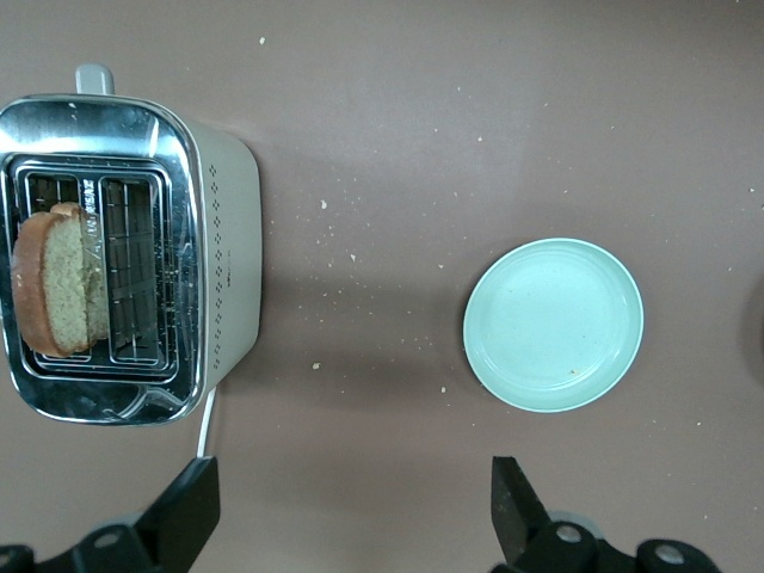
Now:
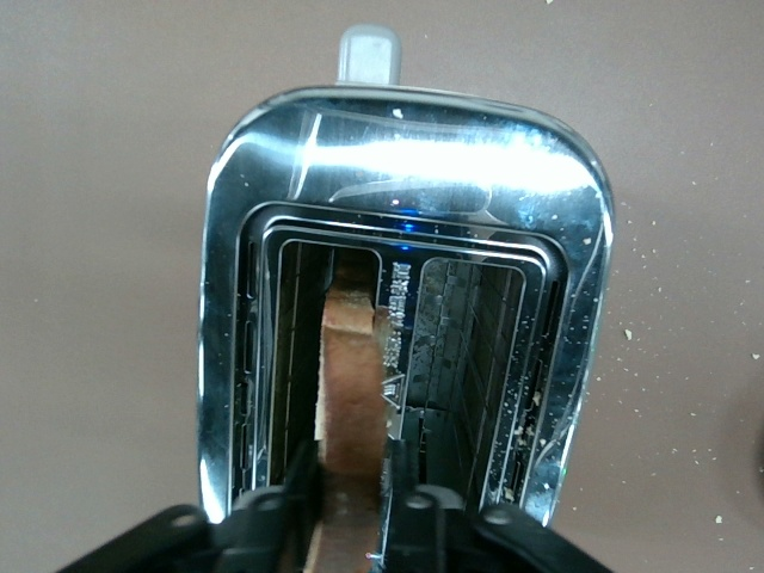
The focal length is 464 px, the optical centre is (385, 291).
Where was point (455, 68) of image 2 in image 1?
[209, 89]
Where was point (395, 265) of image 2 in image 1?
[85, 181]
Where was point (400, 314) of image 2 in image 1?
[92, 208]
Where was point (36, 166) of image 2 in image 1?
out of view
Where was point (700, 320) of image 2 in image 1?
[397, 244]
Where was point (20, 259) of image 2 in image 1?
out of view
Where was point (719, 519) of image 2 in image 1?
[442, 390]
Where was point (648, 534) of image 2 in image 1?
[397, 406]
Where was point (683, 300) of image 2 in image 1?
[383, 231]
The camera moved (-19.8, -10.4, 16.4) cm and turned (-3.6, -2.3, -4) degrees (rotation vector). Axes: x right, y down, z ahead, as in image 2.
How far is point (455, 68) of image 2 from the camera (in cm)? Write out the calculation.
In image 1: (209, 89)
Lens distortion: small
Corrected for the turn = (209, 89) rotated by (3.6, 2.3, 4) degrees = (241, 45)
Parallax in x = 241 - 455 = -214 px
Pixels from centre = 241 - 385 = -144 px
Depth = (focal length * move right - pixels from centre * move ahead) / parallax = (464 * (-19.8) - (-144) * 16.4) / (-214) = (-9187.2 - (-2361.6)) / (-214) = -6825.6 / (-214) = 31.9 cm
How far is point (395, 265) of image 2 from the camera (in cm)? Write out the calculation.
In image 1: (85, 181)
Lens distortion: small
Corrected for the turn = (85, 181) rotated by (3.6, 2.3, 4) degrees = (115, 133)
Parallax in x = 115 - 395 = -280 px
Pixels from centre = 115 - 385 = -270 px
Depth = (focal length * move right - pixels from centre * move ahead) / parallax = (464 * (-19.8) - (-270) * 16.4) / (-280) = (-9187.2 - (-4428)) / (-280) = -4759.2 / (-280) = 17.0 cm
